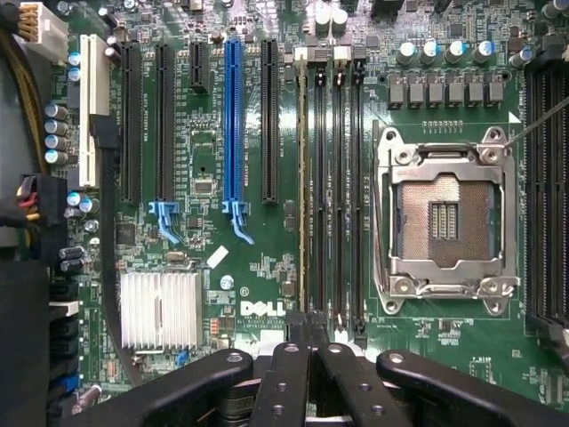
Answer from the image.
- Pixel (22, 92) from the motherboard at (205, 151), distance? No need to be exact. Spell it out.
- one hundred seven millimetres
- From the camera, how far is the motherboard at (205, 151)? No need to be exact. Spell it out.
- two hundred three millimetres
- Is the gap between the camera and pixel (58, 319) smaller than 400 millimetres?
- yes
- Depth to the blue connector at (234, 124), please. No need to be exact. Spell it out.
- one hundred ninety-six millimetres
- distance from camera to the ram at (301, 178)? No need to be exact. Spell it out.
- one hundred ninety-four millimetres
- Does the gap between the lens and pixel (316, 228) exceed 90 millimetres?
- yes
- In this picture, how far from the camera is pixel (535, 262)? No need to be exact. Spell it out.
- one hundred eighty-five millimetres
